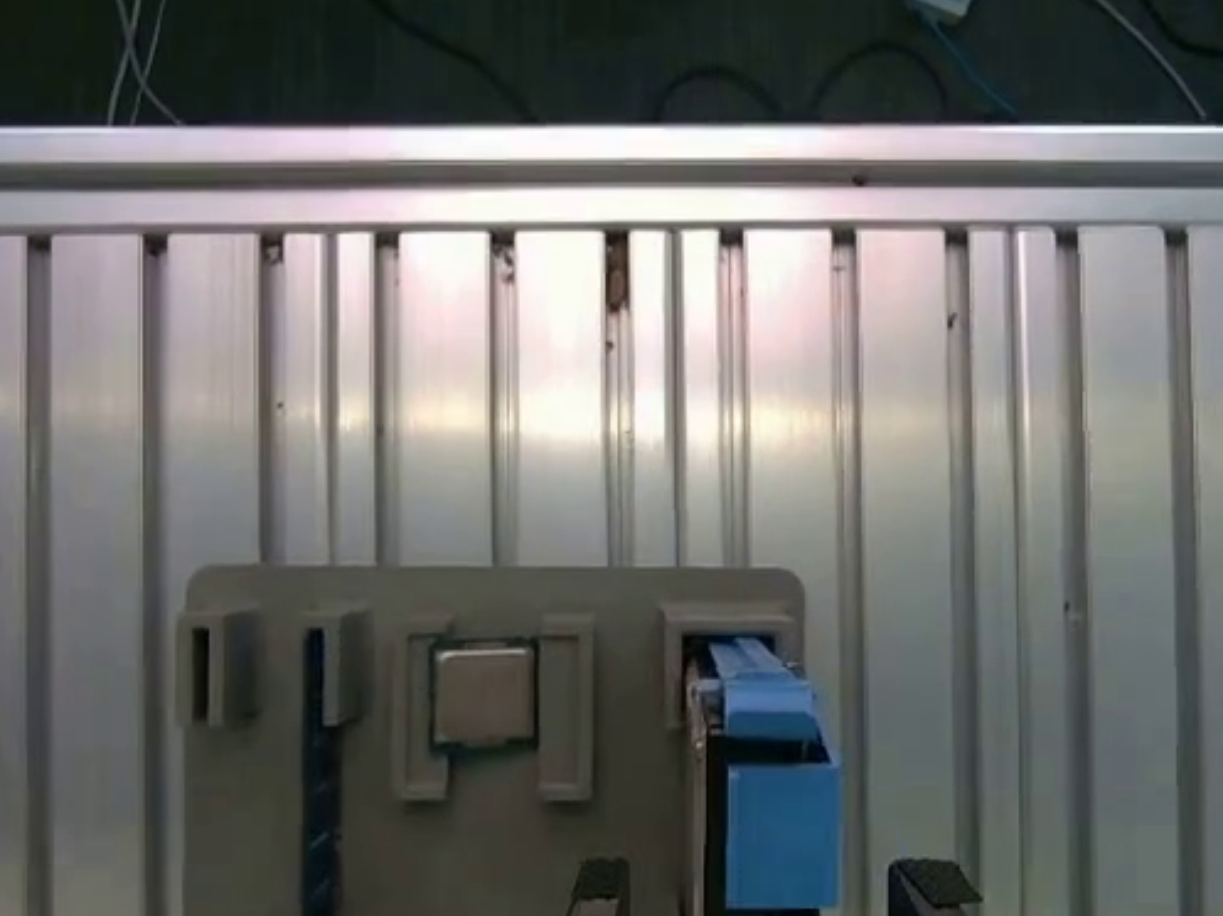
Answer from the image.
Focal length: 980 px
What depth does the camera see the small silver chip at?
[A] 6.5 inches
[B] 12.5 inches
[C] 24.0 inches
[B]
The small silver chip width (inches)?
1.3 inches
